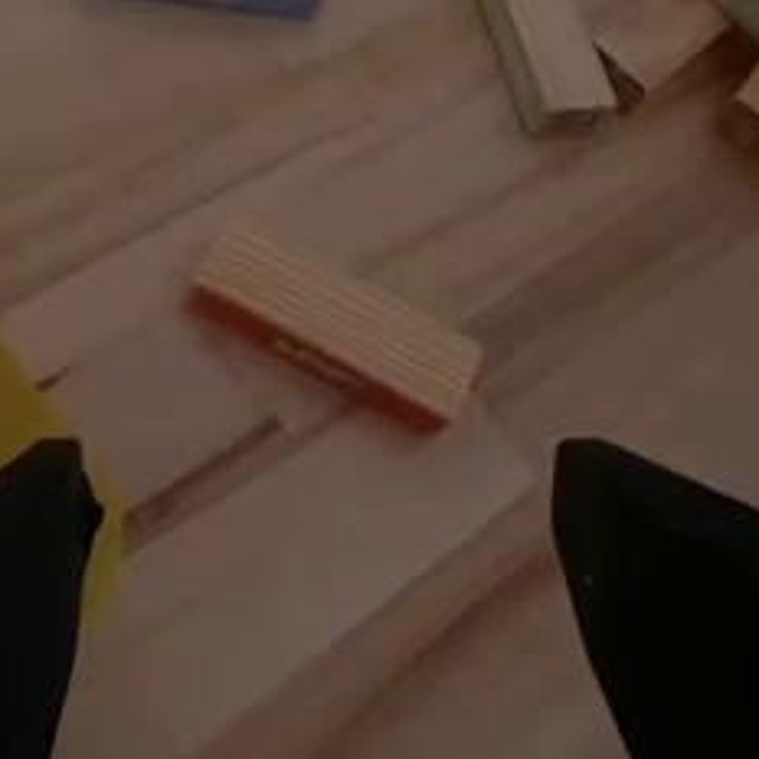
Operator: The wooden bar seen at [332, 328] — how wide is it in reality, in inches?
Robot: 1.0in wide.
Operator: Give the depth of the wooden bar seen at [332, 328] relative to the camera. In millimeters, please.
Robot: Approximately 272mm.
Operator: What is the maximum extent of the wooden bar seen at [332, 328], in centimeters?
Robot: 7.6cm, roughly.
